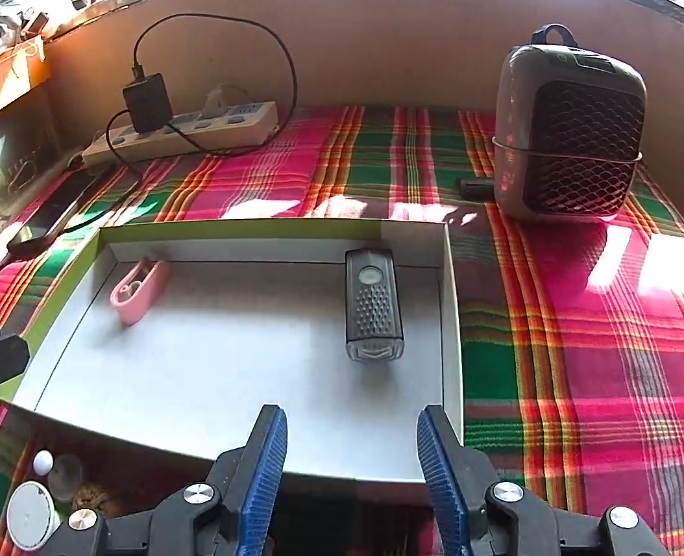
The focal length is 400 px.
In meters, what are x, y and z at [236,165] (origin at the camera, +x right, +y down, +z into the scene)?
(-0.103, -0.111, 0.372)

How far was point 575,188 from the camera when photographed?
0.243 metres

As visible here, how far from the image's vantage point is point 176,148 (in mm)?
414

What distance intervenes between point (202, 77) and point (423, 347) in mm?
471

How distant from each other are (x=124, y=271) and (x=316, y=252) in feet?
0.486

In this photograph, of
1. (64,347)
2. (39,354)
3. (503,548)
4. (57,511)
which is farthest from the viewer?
(64,347)

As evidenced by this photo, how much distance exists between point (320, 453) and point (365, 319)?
0.218 ft

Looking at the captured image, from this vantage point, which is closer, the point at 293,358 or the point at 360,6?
the point at 293,358

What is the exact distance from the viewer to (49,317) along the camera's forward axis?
0.205 m

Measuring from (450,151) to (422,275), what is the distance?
0.629 ft

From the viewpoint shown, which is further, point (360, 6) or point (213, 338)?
point (360, 6)

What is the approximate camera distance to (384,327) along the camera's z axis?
0.186 metres

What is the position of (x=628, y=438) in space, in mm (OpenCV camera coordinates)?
(145, 77, 151)

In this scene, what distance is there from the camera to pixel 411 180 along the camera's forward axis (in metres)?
0.330

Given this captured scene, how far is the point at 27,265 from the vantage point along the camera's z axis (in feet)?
0.979

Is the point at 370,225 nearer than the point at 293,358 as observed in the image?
No

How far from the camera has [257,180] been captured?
0.348 m

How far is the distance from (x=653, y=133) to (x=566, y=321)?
1.424ft

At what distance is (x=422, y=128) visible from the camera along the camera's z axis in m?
0.413

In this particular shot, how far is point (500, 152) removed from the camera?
0.257 metres

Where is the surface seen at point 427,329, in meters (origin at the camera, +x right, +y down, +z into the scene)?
(0.046, 0.027, 0.211)

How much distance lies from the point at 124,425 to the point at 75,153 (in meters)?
0.545

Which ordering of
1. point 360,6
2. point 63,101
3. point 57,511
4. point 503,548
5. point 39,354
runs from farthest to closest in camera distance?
1. point 63,101
2. point 360,6
3. point 39,354
4. point 57,511
5. point 503,548
